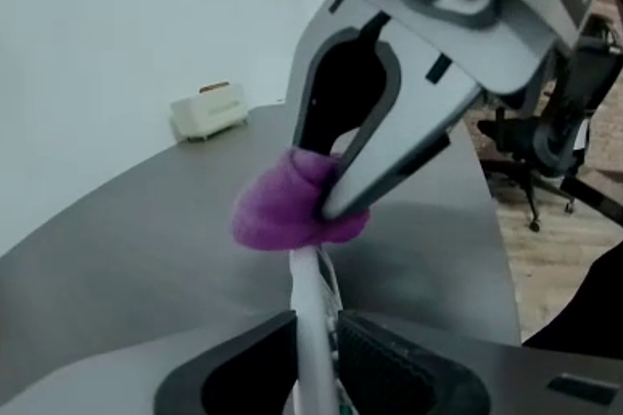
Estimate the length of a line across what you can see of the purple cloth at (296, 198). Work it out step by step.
Actual span ≈ 5.3 cm
Edges: (289, 148), (303, 247)
Span in the image = √((303 - 289)² + (247 - 148)²) = 100 px
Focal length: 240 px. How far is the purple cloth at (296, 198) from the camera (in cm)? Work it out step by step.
Depth = focal length · actual span / span in the image = 240 · 5.3 / 100 = 12.7 cm
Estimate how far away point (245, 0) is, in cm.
85.6
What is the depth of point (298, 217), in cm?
12.2
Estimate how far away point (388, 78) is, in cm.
9.1
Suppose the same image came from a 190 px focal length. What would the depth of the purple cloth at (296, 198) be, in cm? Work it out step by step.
Depth = focal length · actual span / span in the image = 190 · 5.3 / 100 = 10.1 cm
